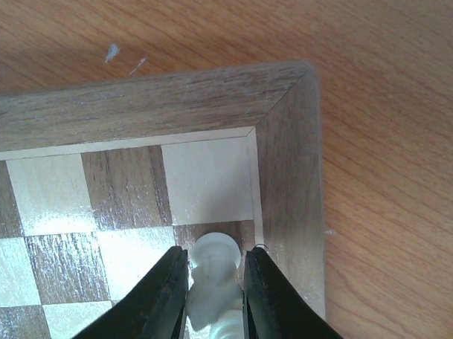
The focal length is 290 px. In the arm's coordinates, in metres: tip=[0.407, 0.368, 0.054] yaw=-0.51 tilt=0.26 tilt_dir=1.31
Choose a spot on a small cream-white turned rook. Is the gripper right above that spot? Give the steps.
Small cream-white turned rook: at (216, 297)
Going straight down, the gripper lands at: (218, 262)
Offset right in the picture: about 0.000 m
Offset up in the picture: about -0.006 m
Picture right, in the arm's axes = (cos(yaw), sin(yaw)) = (cos(-0.51), sin(-0.51)) = (0.873, -0.488)
Picture up, in the arm's axes = (-sin(yaw), cos(yaw)) = (0.488, 0.873)
Move = offset right * picture right + offset up * picture up = 0.000 * (0.873, -0.488) + (-0.006) * (0.488, 0.873) = (-0.003, -0.005) m
New position = tip + move = (0.407, 0.368) + (-0.003, -0.005) = (0.404, 0.363) m
Length of the move = sqrt((-0.003)^2 + (-0.005)^2) = 0.006 m
Lined up (within 0.02 m)? 0.006 < 0.02, so yes
